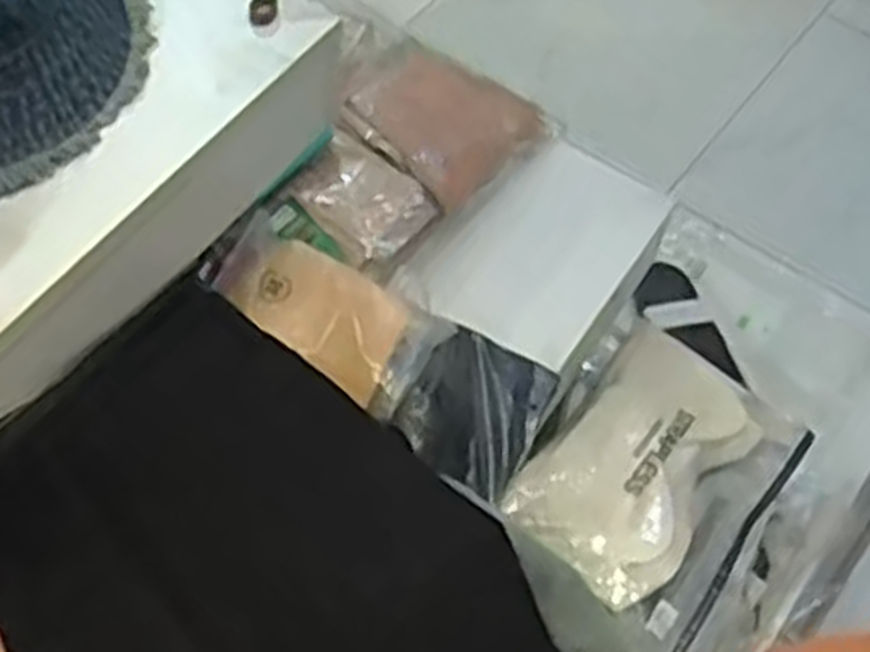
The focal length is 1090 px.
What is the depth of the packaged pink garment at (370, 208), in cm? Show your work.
Endpoints: (316, 158), (404, 246)
Real size ≈ 11.2 cm
Size in the image = sqrt((404 - 316)^2 + (246 - 158)^2) = 124 px
Depth = focal length * real size / size in the image = 1090 * 11.2 / 124 = 98.5 cm
